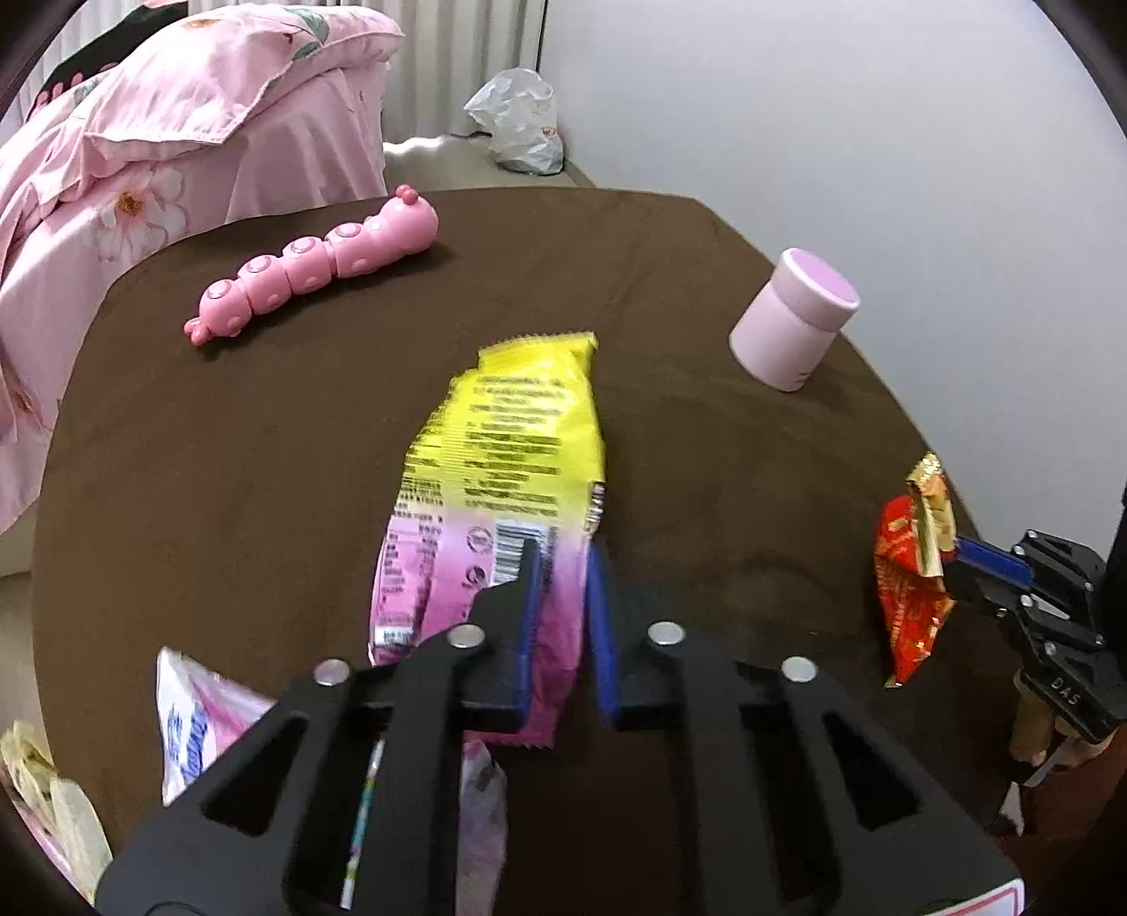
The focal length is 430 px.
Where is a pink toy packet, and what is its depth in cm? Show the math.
Pixel: (502, 466)
Opposite edges: (392, 516), (588, 544)
Apparent size = sqrt((588 - 392)^2 + (544 - 516)^2) = 198 px
Physical size ≈ 5.6 cm
Depth = focal length * physical size / apparent size = 430 * 5.6 / 198 = 12.2 cm
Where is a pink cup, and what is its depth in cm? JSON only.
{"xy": [796, 316], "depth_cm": 18.7}
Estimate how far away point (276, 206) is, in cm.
23.8
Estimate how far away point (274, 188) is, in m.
0.228
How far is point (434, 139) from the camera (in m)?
1.578
